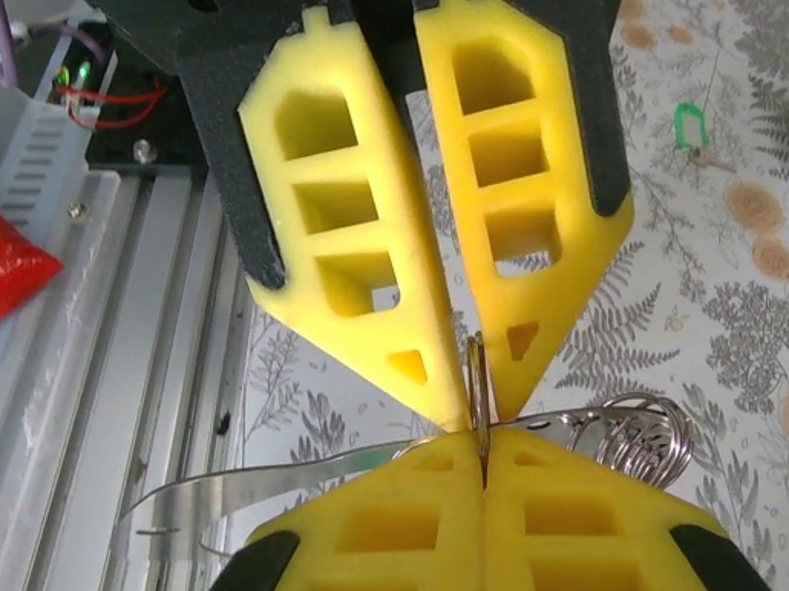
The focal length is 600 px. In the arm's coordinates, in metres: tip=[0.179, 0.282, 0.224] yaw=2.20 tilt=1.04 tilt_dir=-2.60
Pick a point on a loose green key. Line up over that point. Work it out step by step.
Loose green key: at (688, 126)
Going straight down, the gripper lands at: (411, 574)
Offset right in the image ≈ 0.190 m
Offset up in the image ≈ 0.288 m
Image right, in the arm's axes = (cos(yaw), sin(yaw)) = (cos(2.20), sin(2.20)) = (-0.589, 0.808)
Image up, in the arm's axes = (-sin(yaw), cos(yaw)) = (-0.808, -0.589)
Move = offset right × image right + offset up × image up = 0.190 × (-0.589, 0.808) + 0.288 × (-0.808, -0.589) = (-0.345, -0.016) m
Goal = tip + move = (0.179, 0.282) + (-0.345, -0.016) = (-0.166, 0.266) m
Distance to move = √((-0.345)² + (-0.016)²) = 0.345 m
Lined up to begin with (within 0.02 m)? 0.345 ≥ 0.02, so no
